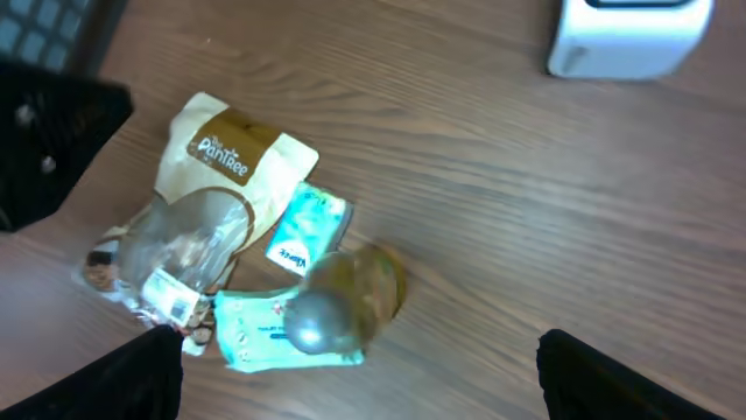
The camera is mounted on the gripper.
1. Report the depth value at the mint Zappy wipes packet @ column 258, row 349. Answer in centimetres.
33.6 centimeters.
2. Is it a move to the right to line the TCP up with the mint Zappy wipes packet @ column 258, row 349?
No.
